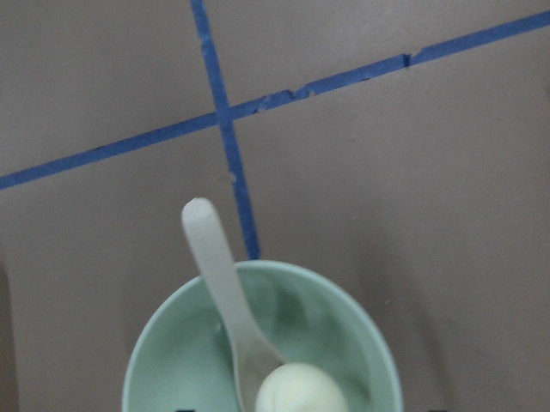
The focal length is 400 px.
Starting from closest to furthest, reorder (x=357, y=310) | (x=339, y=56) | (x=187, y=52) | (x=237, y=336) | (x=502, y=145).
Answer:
(x=357, y=310) → (x=237, y=336) → (x=502, y=145) → (x=339, y=56) → (x=187, y=52)

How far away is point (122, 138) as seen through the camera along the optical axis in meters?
0.28

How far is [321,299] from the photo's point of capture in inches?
8.36

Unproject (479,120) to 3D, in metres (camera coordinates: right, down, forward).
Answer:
(0.126, -0.052, 0.246)

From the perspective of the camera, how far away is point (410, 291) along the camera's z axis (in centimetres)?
23.8

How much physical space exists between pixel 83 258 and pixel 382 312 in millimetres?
203

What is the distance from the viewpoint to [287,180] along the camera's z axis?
26.0cm

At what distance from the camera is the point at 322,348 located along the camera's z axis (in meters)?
0.23

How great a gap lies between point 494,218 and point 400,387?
0.11 meters

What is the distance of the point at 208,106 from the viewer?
0.909 feet

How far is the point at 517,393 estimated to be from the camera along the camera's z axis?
0.724 ft

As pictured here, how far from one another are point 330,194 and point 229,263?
0.09 m

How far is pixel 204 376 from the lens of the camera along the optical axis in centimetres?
23.4

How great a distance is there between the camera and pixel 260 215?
25.9cm

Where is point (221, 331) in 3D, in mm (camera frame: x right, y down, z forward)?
(-33, 76, 236)

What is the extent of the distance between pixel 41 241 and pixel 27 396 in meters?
0.10

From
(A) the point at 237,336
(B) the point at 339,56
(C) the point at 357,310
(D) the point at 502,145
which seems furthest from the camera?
(B) the point at 339,56

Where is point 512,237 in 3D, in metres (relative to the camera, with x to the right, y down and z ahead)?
(0.139, 0.019, 0.233)

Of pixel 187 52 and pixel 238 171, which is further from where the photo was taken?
pixel 187 52

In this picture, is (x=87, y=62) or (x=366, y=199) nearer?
(x=366, y=199)

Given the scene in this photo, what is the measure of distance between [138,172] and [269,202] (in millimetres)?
96

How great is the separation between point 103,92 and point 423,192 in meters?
0.24
